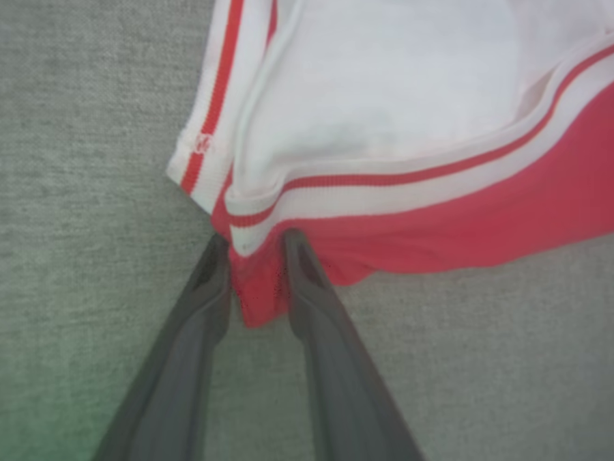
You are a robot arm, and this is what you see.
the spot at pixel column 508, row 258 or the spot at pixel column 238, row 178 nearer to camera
The spot at pixel column 238, row 178
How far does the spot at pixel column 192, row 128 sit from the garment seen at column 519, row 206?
About 10.8 cm
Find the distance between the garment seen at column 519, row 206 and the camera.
About 11.8 cm
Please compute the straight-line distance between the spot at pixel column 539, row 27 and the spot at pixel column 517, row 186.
About 5.7 cm
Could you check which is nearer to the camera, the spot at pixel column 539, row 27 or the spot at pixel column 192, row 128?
The spot at pixel column 192, row 128
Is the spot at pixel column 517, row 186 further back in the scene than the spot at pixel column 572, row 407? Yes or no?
No
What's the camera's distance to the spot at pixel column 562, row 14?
About 11.9 cm
